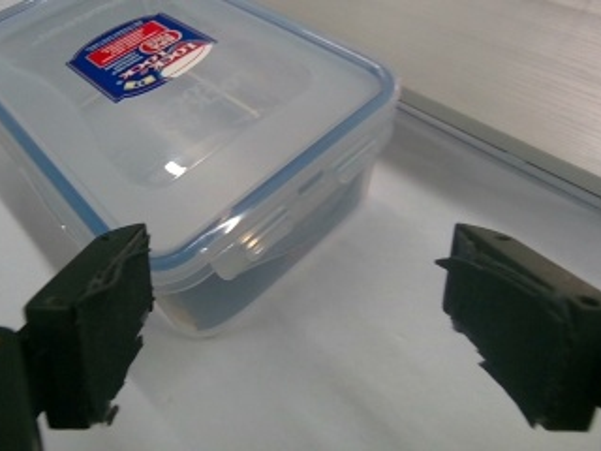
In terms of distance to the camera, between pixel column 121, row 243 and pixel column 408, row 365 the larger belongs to pixel column 408, row 365.
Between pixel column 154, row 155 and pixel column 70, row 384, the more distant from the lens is pixel column 154, row 155.
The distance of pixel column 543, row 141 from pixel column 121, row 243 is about 0.201 meters.
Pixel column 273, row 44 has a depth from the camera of 0.194 meters.
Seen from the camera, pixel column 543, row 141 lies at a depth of 0.205 meters.
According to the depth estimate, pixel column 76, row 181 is 0.151 meters from the camera.
